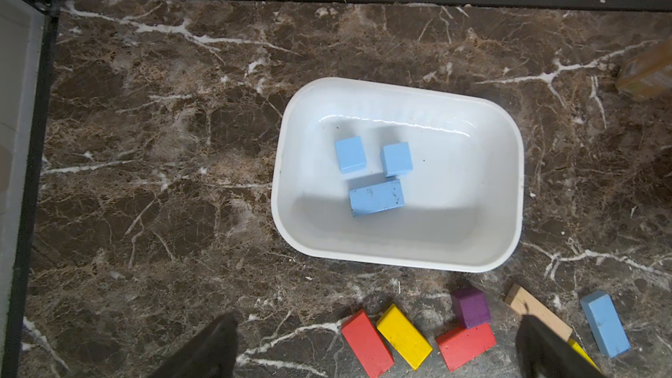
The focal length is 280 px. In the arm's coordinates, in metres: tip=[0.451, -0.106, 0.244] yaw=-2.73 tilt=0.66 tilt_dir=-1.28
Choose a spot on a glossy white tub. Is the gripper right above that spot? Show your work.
Glossy white tub: at (464, 191)
Where the gripper would land: (360, 258)
Offset right in the picture ≈ 0.126 m
Offset up in the picture ≈ 0.072 m
Picture right, in the arm's axes = (cos(yaw), sin(yaw)) = (cos(-2.73), sin(-2.73)) = (-0.916, -0.400)
Picture up, in the arm's axes = (-sin(yaw), cos(yaw)) = (0.400, -0.916)
Move = offset right × picture right + offset up × picture up = 0.126 × (-0.916, -0.400) + 0.072 × (0.400, -0.916) = (-0.087, -0.116) m
Target = tip + move = (0.451, -0.106) + (-0.087, -0.116) = (0.364, -0.222) m
Distance to move = √((-0.087)² + (-0.116)²) = 0.145 m
Lined up (within 0.02 m)? 0.145 ≥ 0.02, so no
